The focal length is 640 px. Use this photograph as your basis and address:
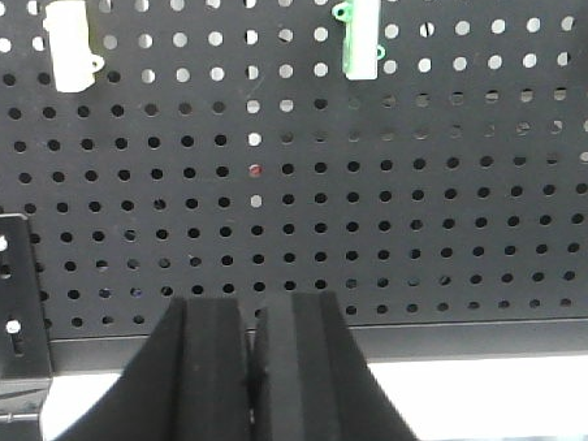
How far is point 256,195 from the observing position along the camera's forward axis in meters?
0.321

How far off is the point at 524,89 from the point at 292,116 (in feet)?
0.365

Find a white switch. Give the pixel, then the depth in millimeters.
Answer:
[72,46], 267 millimeters

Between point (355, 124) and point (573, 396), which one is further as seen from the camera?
point (573, 396)

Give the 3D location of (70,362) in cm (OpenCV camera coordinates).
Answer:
(-12.1, 7.7, 34.8)

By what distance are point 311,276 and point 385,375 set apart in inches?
2.77

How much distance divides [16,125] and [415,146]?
0.193 meters

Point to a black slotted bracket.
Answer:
(8, 295)

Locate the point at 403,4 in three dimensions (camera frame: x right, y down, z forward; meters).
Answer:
(0.050, -0.099, 0.293)

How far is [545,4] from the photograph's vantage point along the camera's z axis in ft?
0.980

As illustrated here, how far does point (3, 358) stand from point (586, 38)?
1.090ft

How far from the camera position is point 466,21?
0.298 meters

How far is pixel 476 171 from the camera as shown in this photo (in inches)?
12.77

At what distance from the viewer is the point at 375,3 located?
0.274 metres

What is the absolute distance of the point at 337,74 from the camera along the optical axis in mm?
301

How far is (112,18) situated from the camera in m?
0.282

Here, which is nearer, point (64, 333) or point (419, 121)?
point (419, 121)

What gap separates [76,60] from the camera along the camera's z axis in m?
0.269

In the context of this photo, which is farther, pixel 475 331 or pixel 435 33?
pixel 475 331

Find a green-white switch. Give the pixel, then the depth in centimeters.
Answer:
[363, 33], 27.7 centimeters
